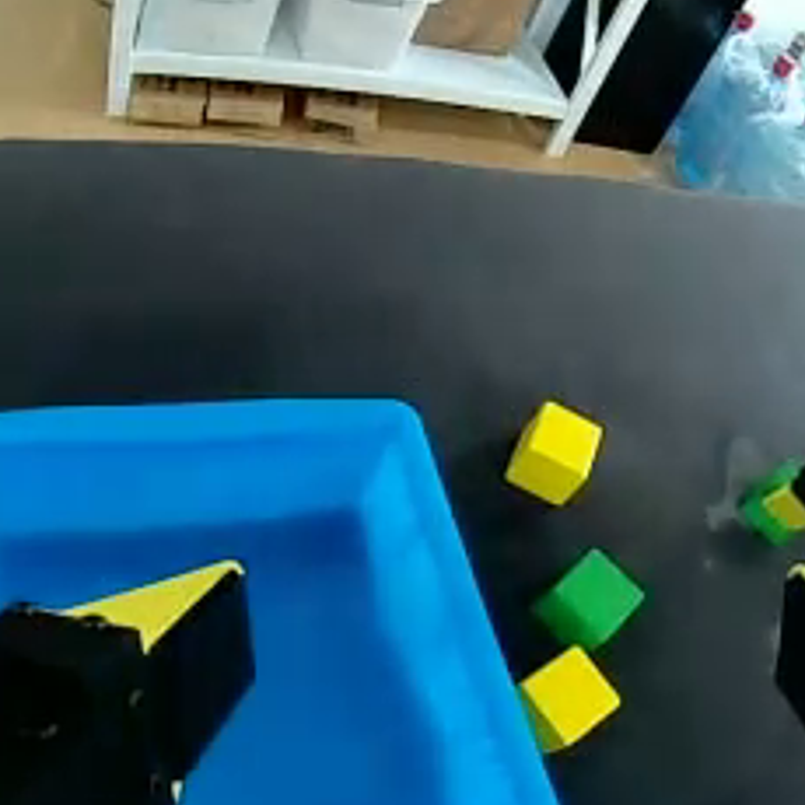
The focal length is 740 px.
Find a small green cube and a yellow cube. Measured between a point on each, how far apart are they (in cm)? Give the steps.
Small green cube: at (593, 600), depth ~ 27.9 cm
Yellow cube: at (554, 460), depth ~ 31.7 cm
Offset across the image ~ 5.3 cm
Depth offset = 31.7 - 27.9 = 3.8 cm
Straight-line distance = sqrt(offset across the image**2 + depth offset**2) = sqrt(5.3**2 + 3.8**2) = 6.5 cm
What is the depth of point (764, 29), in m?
2.392
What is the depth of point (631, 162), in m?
2.031
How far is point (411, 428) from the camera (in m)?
0.254
